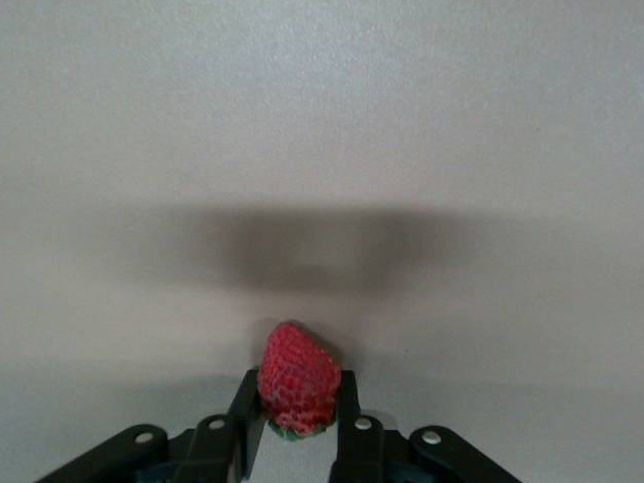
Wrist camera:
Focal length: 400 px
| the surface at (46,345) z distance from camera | 6 in |
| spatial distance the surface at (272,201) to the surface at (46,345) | 4 in |
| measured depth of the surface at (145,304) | 6 in |
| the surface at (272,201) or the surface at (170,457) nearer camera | the surface at (170,457) |
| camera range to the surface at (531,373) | 6 in |
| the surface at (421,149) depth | 5 in |
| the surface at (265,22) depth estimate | 5 in |
